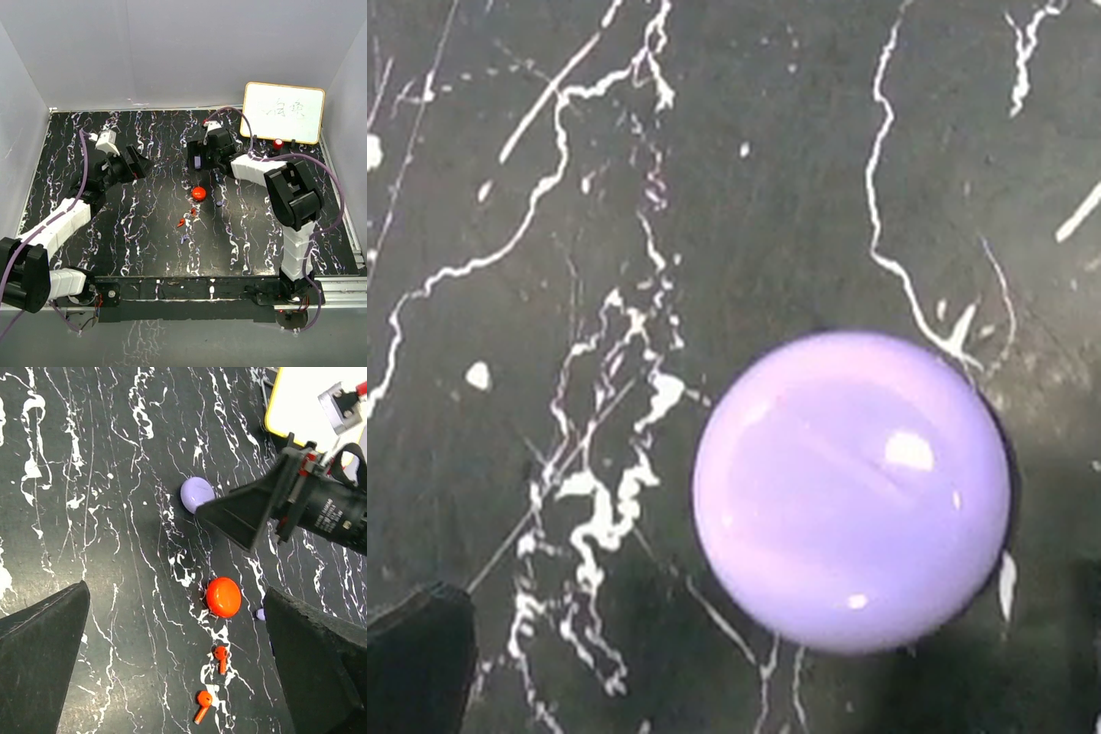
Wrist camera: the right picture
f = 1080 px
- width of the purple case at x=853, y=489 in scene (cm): 4.9
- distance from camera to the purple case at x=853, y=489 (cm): 15.9
